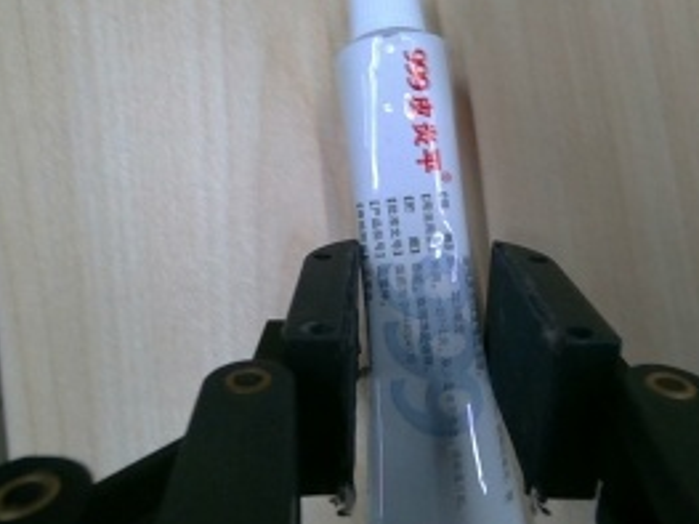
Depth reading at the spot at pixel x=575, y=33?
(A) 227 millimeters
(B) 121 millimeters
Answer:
(B) 121 millimeters
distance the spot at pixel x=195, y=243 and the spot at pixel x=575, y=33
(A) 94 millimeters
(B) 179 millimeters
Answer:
(A) 94 millimeters
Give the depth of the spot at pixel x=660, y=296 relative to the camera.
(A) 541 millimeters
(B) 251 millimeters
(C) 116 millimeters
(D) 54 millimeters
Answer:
(C) 116 millimeters
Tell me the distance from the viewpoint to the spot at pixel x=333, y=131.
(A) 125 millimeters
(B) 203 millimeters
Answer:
(A) 125 millimeters
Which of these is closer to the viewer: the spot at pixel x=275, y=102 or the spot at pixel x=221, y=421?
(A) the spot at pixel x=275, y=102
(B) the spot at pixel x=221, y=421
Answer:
(B) the spot at pixel x=221, y=421
